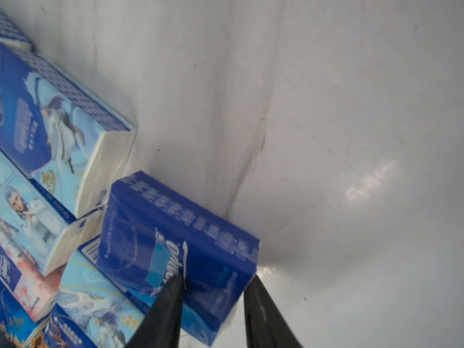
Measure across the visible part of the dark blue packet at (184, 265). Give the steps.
True span ≈ 6.9 cm
Edges: (104, 219), (239, 297)
Apparent span = √((239 - 104)² + (297 - 219)²) = 156 px
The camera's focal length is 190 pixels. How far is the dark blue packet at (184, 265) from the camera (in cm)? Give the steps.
Distance = focal length × true span / apparent span = 190 × 6.9 / 156 = 8.4 cm
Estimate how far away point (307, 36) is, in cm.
7.3
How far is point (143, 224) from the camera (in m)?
0.087
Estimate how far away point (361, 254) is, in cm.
8.5
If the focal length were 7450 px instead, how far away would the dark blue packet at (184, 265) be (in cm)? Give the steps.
Distance = focal length × true span / apparent span = 7450 × 6.9 / 156 = 329.5 cm
